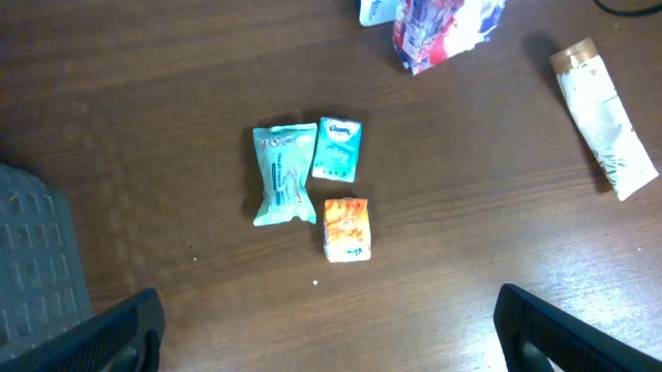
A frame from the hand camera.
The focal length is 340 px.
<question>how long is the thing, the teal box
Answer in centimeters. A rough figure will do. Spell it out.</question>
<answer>Seven centimetres</answer>
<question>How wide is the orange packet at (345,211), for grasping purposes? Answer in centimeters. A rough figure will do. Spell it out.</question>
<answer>Five centimetres</answer>
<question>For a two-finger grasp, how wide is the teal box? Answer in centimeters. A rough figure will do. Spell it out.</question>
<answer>Five centimetres</answer>
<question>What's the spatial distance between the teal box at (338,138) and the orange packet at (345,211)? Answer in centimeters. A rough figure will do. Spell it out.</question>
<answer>Nine centimetres</answer>
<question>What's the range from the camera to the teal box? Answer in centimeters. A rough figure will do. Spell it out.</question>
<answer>Forty-one centimetres</answer>
